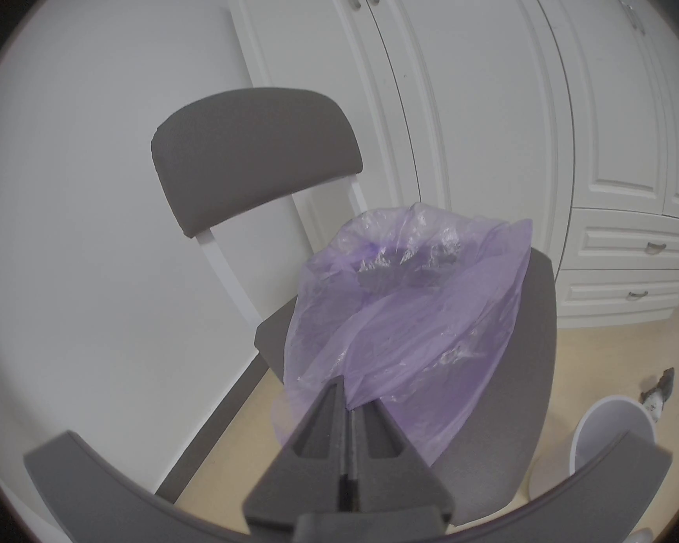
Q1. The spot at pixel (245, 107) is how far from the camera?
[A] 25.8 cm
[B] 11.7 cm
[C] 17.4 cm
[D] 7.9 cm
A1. A

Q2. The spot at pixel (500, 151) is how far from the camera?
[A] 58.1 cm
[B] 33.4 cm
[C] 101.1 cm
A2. B

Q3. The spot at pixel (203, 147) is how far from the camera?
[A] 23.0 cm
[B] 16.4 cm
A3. A

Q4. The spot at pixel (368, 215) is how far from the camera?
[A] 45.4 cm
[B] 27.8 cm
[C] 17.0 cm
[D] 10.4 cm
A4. B

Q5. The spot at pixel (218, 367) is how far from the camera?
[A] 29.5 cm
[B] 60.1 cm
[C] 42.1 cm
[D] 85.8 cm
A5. B

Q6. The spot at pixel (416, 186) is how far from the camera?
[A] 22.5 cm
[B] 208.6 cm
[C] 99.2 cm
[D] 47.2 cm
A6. D

